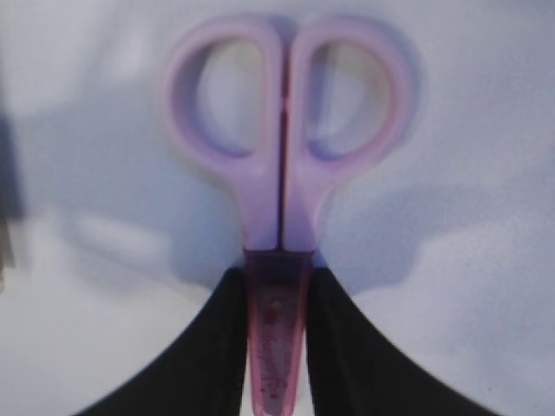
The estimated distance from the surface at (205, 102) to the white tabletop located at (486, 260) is 8.3 cm.
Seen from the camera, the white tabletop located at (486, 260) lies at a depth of 11.3 cm.
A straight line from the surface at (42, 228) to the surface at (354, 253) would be 8.2 cm long.
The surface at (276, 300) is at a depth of 11.2 cm.
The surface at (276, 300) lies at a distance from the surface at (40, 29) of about 8.2 cm.
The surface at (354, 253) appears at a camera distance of 11.3 cm.
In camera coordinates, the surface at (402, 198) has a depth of 10.5 cm.
